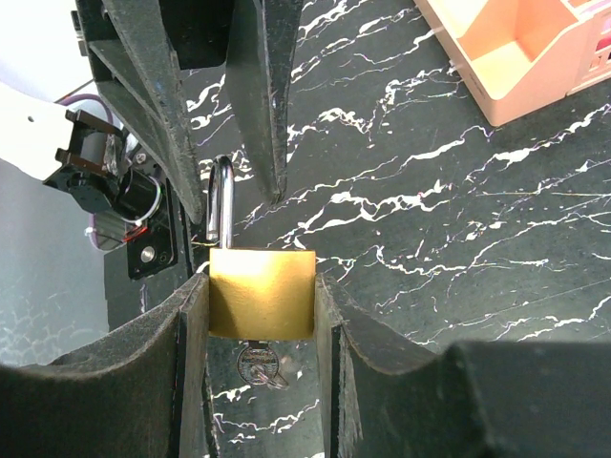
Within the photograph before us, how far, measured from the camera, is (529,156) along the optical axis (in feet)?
1.228

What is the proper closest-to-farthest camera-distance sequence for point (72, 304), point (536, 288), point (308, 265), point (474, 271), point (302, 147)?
point (308, 265)
point (536, 288)
point (474, 271)
point (302, 147)
point (72, 304)

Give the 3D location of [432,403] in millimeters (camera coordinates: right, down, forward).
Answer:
(12, 17, 41)

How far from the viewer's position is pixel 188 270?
471mm

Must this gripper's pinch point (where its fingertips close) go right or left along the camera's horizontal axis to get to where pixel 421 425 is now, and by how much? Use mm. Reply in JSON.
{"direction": "right", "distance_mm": 28}

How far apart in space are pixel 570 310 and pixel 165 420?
1.095ft

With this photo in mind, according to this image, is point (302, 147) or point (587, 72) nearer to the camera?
point (587, 72)

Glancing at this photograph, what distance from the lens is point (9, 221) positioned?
0.644m

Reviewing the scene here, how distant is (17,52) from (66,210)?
267 millimetres

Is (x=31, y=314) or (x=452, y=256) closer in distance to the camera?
(x=452, y=256)

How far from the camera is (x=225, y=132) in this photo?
1.729 feet

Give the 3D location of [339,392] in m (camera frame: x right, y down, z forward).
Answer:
(0.006, 0.032, 0.080)

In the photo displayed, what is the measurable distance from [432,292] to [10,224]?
651 mm

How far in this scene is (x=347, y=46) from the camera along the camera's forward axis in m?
0.501

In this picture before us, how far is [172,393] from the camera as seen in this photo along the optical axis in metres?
0.084

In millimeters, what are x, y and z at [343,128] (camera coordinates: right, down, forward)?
(41, -111, 460)

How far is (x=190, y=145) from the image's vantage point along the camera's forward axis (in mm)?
143

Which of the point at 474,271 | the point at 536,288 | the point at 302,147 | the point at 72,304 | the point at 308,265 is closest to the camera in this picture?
the point at 308,265

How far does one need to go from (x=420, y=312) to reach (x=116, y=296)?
1.177 ft

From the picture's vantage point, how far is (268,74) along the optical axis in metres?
0.148

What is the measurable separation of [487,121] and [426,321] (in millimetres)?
198

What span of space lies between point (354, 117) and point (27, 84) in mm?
580

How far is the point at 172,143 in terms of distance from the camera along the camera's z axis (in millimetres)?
142

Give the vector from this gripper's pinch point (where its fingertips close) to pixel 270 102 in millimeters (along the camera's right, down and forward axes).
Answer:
(3, -65, 3)

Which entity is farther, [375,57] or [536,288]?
[375,57]

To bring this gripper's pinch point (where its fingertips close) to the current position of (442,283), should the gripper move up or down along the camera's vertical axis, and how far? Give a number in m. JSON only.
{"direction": "down", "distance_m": 0.028}

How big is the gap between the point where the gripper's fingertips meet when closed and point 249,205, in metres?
0.329
